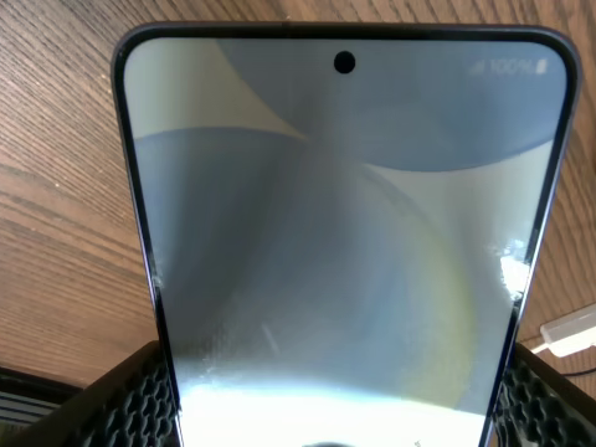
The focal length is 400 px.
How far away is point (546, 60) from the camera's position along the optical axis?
0.059 m

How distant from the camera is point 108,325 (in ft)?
1.069

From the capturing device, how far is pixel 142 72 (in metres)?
0.065

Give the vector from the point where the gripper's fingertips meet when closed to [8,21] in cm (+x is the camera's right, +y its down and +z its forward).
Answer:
(-11.6, -11.2, 6.6)

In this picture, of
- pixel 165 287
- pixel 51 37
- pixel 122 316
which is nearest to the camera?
pixel 165 287

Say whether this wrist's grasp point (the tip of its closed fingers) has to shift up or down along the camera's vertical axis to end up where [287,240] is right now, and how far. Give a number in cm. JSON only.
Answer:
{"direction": "up", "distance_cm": 3.1}

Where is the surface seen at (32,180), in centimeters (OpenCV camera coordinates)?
(-13.7, -2.2, 21.7)

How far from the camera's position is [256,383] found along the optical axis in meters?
0.090

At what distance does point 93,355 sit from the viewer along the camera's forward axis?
1.170ft

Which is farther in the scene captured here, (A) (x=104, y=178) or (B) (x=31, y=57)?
(A) (x=104, y=178)

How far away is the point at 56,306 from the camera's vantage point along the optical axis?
0.982ft

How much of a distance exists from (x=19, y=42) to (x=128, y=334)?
23.9 cm

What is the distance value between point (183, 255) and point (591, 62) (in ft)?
0.765

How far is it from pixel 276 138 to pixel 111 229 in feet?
0.698

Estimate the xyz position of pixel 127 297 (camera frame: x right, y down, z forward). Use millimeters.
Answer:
(-124, 54, 301)

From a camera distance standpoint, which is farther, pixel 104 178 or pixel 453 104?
pixel 104 178

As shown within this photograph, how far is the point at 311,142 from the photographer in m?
0.067

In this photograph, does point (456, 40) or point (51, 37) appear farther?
point (51, 37)

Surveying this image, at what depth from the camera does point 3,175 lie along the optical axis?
212mm

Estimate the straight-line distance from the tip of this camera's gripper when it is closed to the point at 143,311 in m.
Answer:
0.257

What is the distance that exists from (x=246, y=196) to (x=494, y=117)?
0.043 meters

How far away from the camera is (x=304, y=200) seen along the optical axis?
72 millimetres

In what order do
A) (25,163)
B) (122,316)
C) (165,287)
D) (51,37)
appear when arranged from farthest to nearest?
1. (122,316)
2. (25,163)
3. (51,37)
4. (165,287)

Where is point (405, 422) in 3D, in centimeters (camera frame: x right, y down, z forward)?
(2.5, 4.6, 9.2)

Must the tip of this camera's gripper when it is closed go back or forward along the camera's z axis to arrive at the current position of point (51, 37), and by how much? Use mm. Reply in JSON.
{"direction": "forward", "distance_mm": 72}

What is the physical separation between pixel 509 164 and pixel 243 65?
1.82 inches

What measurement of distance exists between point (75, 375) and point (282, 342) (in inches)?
14.67
